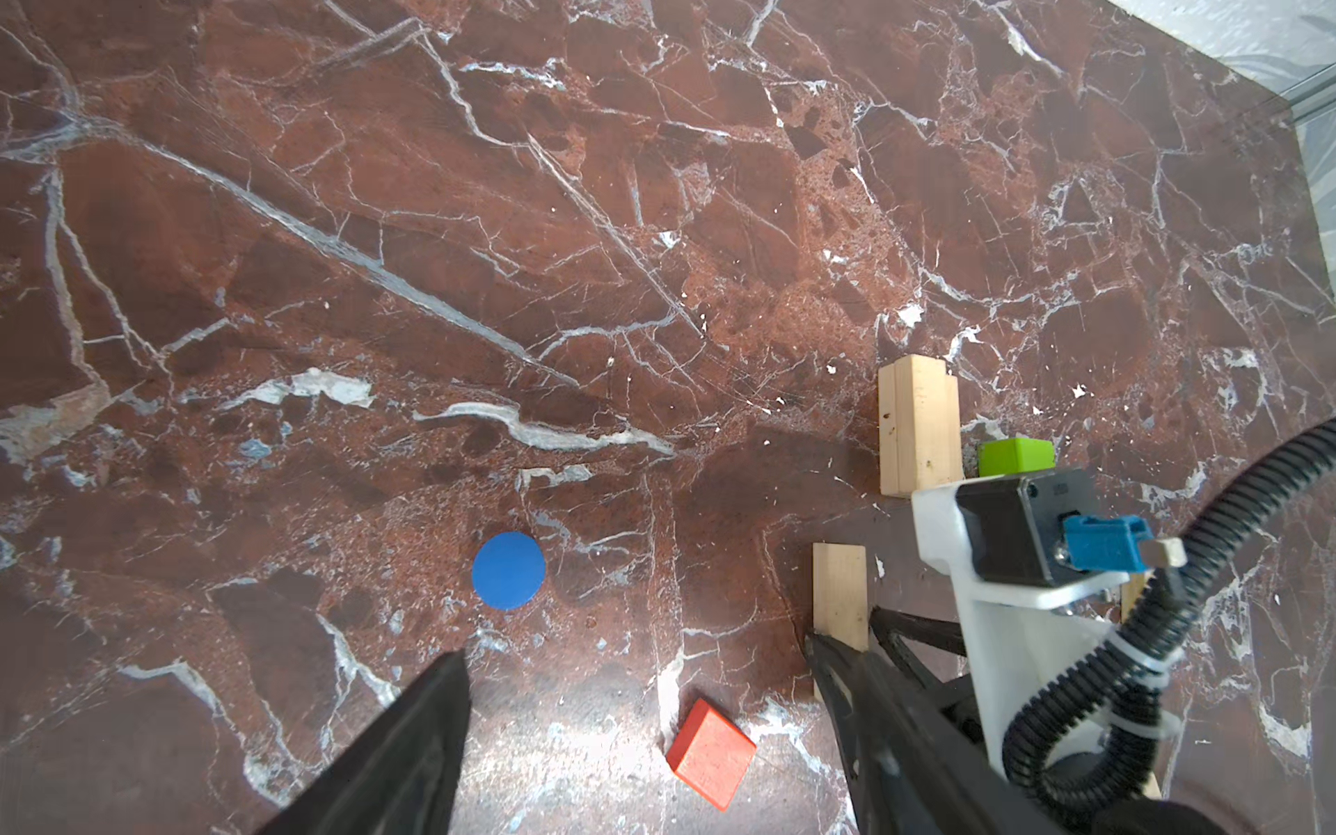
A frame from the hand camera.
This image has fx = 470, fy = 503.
Does a 0.08 m opening suffice to grasp the red block across its width? Answer yes or no. yes
Could you estimate how far the blue disc is from the camera? A rough figure will do. 0.20 m
How wide is the blue disc, so I know how far to open the claw? A rough figure will do. 0.03 m
